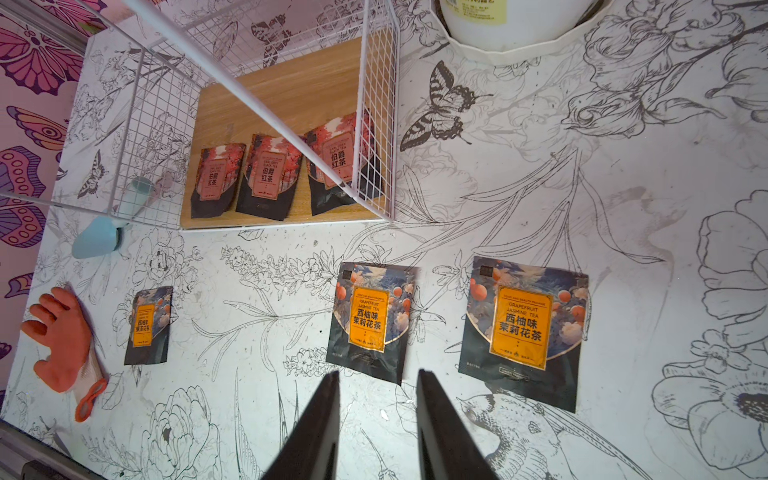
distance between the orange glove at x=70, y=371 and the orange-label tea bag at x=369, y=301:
0.480 meters
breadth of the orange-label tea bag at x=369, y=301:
0.035 meters
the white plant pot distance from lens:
0.214 meters
